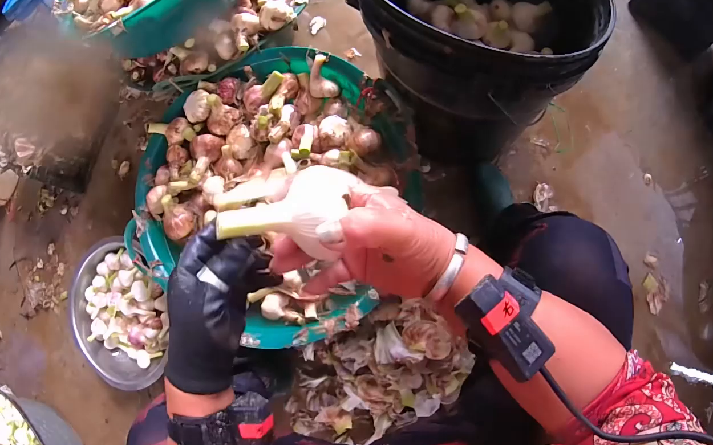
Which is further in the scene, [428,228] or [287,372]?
[287,372]

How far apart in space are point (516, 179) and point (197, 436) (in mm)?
713

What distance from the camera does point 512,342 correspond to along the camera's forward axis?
186 mm

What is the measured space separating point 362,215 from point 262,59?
549mm

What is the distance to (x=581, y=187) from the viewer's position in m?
0.670

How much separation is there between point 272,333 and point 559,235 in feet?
1.513

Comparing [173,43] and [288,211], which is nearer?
[288,211]

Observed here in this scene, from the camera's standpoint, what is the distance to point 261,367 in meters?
0.570

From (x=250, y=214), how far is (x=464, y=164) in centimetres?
52.6

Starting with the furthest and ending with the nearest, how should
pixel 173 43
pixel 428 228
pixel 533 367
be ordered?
pixel 173 43
pixel 428 228
pixel 533 367

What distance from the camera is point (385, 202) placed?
252mm

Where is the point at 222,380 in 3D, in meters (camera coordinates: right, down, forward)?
(-0.114, 0.134, 0.261)

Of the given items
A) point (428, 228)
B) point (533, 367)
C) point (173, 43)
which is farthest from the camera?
point (173, 43)

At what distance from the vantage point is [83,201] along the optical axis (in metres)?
0.806

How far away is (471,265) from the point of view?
9.52 inches

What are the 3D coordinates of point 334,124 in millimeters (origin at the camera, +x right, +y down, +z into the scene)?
(-39, -174, 603)

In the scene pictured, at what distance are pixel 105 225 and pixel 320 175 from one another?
901 millimetres

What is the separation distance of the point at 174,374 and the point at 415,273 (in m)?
0.209

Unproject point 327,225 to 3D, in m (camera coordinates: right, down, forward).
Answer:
(-0.018, 0.002, 0.211)

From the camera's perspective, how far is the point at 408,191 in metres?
0.556

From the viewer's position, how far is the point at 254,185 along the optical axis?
282 mm

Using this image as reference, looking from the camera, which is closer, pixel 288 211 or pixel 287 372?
pixel 288 211

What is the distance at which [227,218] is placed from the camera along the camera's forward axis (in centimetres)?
22.3
